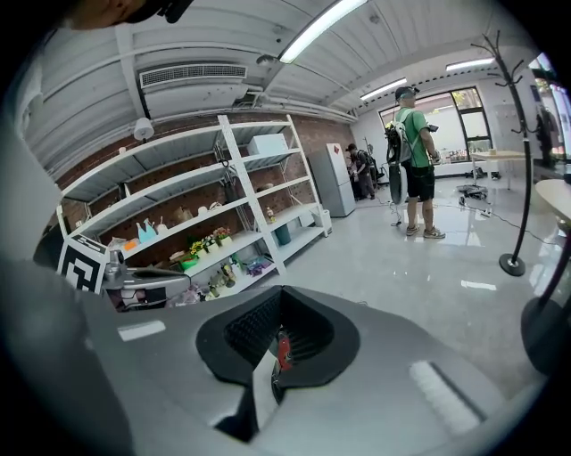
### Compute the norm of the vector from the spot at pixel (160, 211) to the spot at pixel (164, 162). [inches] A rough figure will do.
25 inches

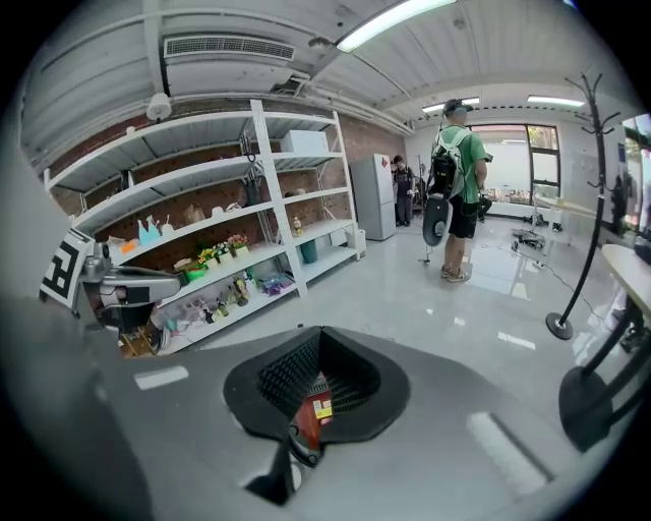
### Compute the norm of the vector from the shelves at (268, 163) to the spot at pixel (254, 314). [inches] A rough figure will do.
57 inches

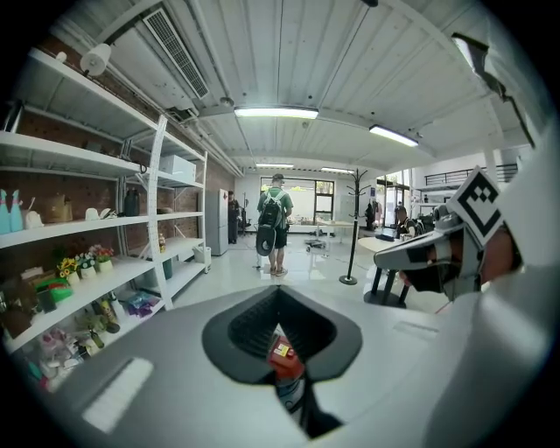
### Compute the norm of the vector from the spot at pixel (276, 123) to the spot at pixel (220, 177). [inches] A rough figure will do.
96 inches

